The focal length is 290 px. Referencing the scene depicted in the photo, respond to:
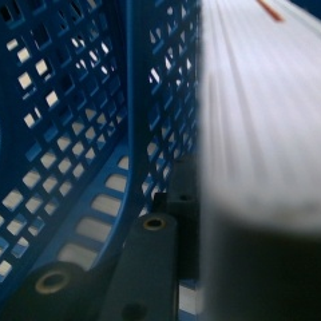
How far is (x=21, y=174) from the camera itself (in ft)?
0.643

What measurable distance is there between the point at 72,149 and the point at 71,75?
67 millimetres

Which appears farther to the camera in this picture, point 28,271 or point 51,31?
point 28,271

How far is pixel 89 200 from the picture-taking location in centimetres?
26.4

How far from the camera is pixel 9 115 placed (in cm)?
17.4

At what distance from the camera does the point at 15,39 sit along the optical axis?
0.544ft

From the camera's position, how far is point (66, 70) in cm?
20.6

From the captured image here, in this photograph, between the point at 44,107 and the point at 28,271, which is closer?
the point at 44,107

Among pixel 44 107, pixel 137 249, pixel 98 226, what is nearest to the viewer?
pixel 137 249

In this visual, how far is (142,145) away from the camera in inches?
5.59

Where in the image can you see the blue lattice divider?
(165, 87)

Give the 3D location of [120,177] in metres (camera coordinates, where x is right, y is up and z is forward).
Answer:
(-0.036, -0.016, 0.280)

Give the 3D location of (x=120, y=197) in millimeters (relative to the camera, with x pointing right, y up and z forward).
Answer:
(-34, -33, 263)

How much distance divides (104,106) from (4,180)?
108 millimetres

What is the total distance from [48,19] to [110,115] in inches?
4.18

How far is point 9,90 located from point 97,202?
0.125 metres

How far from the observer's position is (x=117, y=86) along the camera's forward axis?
273 millimetres

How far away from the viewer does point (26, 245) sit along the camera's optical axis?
22.6 centimetres
